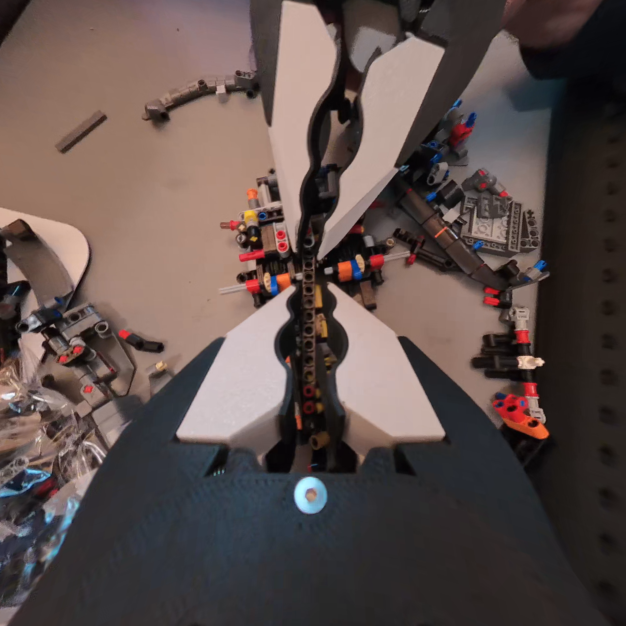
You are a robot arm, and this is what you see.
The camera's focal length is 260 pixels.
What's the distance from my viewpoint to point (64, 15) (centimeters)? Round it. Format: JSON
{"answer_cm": 26}

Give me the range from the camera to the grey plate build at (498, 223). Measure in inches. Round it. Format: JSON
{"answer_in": 8}

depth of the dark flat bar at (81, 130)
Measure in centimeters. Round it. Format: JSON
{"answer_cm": 22}

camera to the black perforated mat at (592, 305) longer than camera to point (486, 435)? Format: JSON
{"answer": true}

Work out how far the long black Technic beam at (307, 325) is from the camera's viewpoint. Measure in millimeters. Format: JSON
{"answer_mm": 140}

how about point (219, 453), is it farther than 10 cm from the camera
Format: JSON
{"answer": false}

